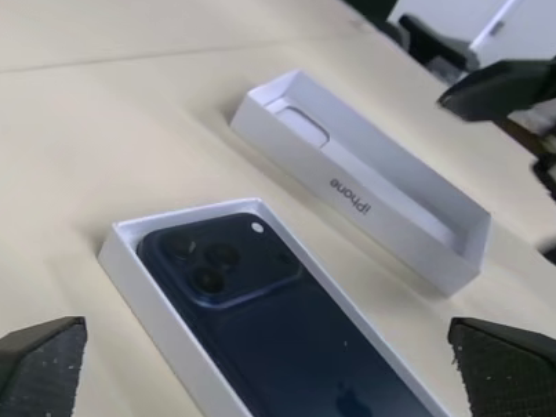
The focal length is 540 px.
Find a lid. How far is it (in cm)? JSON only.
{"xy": [385, 218], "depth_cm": 32.6}
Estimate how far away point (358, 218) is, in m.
0.330
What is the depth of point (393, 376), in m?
0.231
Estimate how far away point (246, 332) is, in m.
0.211
